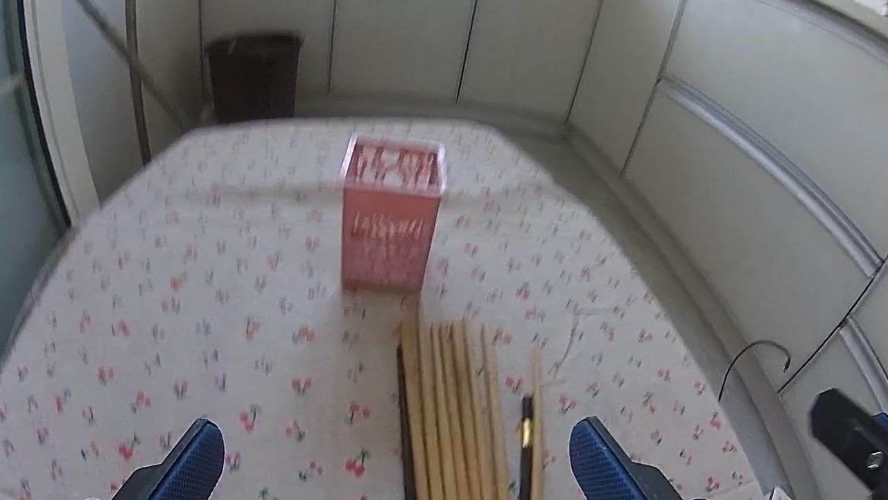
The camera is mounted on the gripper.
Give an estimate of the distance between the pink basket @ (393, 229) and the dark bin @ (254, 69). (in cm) ~81 centimeters.
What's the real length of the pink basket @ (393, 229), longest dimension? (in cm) ~13 centimeters.
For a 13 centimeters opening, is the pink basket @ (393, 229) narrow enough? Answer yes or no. Yes.
